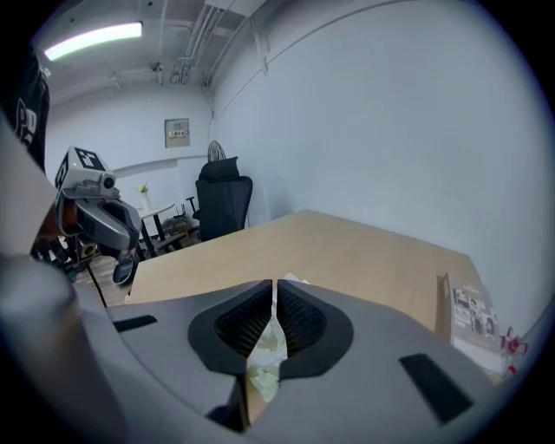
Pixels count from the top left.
Work out how far pixel [170, 156] is from the camera's viewpoint.
(A) 98 cm
(B) 190 cm
B
Range to pixel [361, 240]?
(A) 14 cm
(B) 21 cm
(C) 32 cm
(D) 49 cm
D
What's the range from the camera to pixel [369, 257]?
(A) 23 cm
(B) 109 cm
(C) 65 cm
(D) 39 cm
D
Could you tell me how far apart pixel [170, 156] and pixel [361, 240] really are?
(A) 296 cm
(B) 107 cm
(C) 492 cm
(D) 178 cm
A
